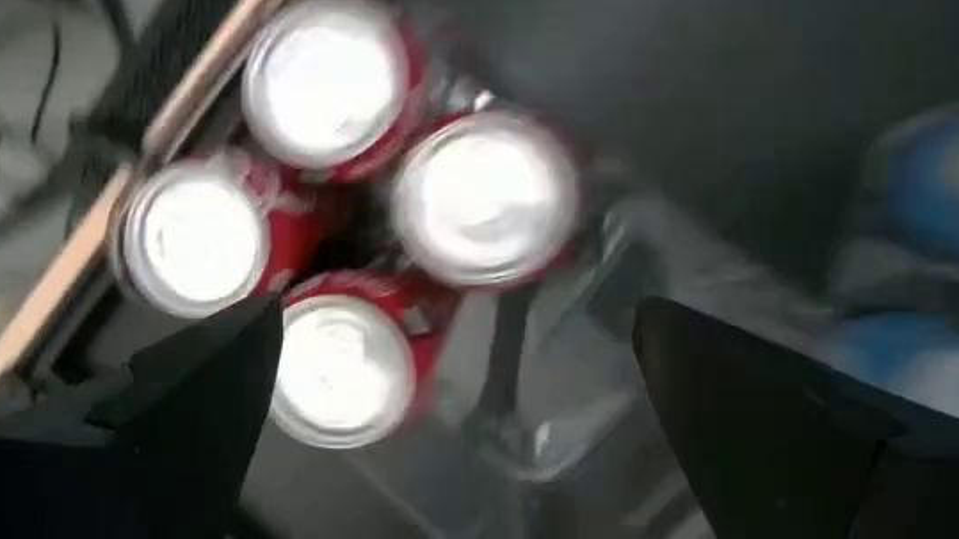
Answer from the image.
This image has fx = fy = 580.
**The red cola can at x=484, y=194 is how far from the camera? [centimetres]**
Approx. 17.6 centimetres

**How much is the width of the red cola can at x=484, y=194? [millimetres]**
Approx. 58 millimetres

